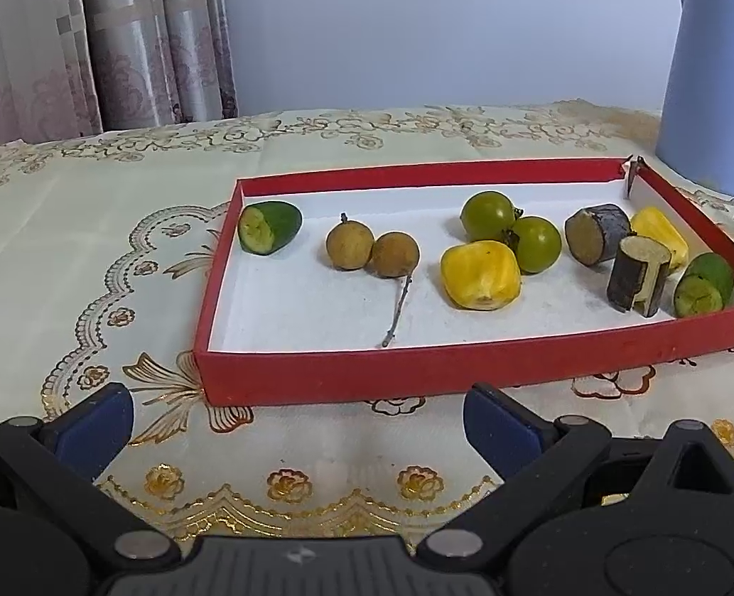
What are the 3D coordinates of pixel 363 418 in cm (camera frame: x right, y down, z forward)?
(-0.1, 5.4, 23.6)

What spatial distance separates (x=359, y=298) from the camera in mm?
303

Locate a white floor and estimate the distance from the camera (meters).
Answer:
(328,310), 0.294 meters

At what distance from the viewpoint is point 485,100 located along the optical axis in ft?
3.710

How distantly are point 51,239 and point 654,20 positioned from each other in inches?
45.83

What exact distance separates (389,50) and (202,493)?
1131 mm

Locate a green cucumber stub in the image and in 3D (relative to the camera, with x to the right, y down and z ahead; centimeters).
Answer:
(269,227), at (-6.0, -4.4, 32.6)

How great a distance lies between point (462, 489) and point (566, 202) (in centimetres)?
26.7

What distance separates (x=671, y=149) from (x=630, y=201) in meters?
0.143

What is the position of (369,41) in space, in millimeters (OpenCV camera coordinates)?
(16, -584, 1122)

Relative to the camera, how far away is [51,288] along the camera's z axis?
314 mm

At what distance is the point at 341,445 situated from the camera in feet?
0.733

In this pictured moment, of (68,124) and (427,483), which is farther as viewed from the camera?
(68,124)

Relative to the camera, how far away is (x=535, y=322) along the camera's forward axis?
0.284 metres

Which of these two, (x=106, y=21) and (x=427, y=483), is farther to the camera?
(x=106, y=21)

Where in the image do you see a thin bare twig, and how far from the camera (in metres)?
(401, 301), 0.292 metres

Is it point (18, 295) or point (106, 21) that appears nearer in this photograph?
point (18, 295)

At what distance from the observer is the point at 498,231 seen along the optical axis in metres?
0.321

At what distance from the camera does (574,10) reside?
37.56 inches

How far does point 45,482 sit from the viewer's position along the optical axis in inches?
2.80
